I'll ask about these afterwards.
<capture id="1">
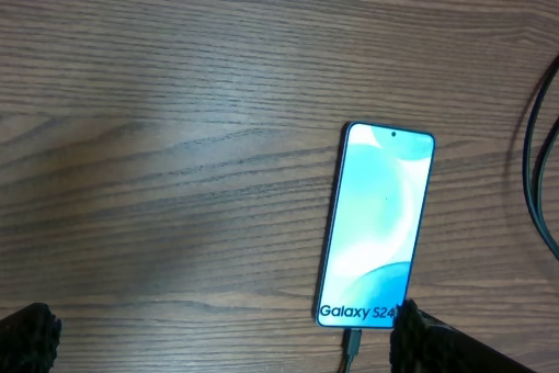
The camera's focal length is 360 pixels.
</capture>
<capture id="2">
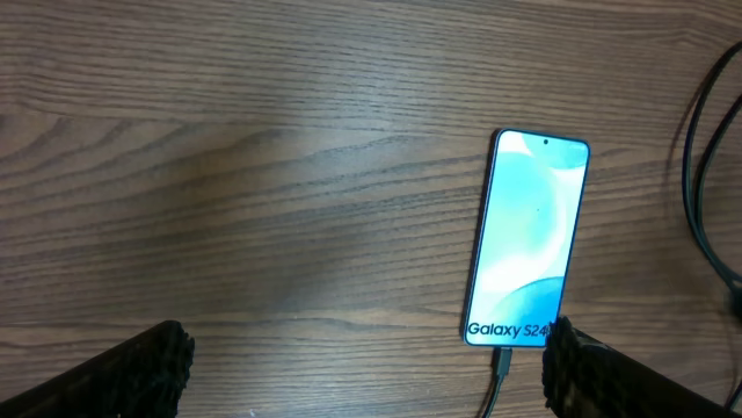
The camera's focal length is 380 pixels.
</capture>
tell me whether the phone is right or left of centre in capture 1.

Right

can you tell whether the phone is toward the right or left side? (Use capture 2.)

Right

